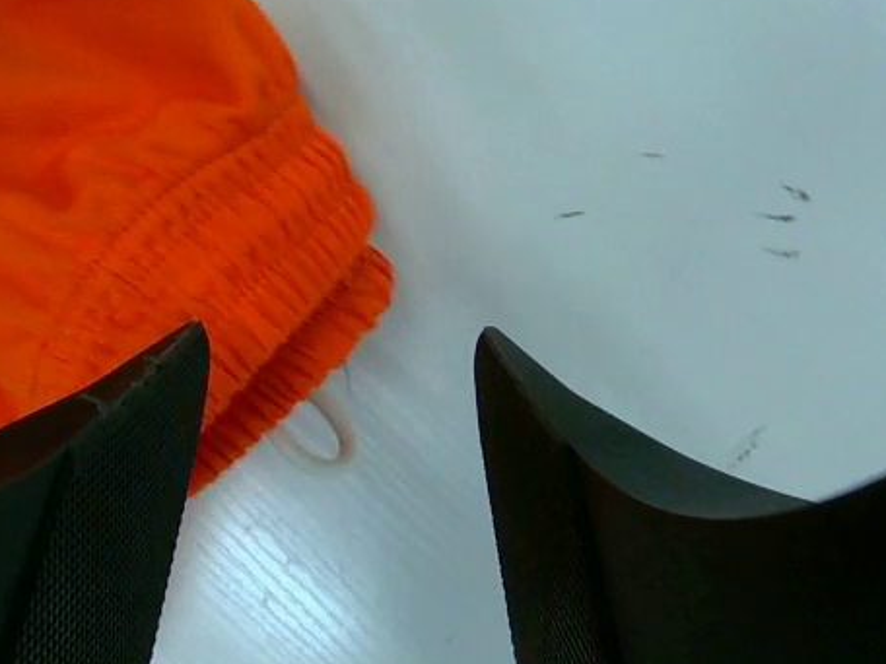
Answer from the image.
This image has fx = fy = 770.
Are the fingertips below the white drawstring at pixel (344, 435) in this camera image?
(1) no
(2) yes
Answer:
1
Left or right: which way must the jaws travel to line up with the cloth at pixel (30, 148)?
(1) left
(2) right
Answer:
1
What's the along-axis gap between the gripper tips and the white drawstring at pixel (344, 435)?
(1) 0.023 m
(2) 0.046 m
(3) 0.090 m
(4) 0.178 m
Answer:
2
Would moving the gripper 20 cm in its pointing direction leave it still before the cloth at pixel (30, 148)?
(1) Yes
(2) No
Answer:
2
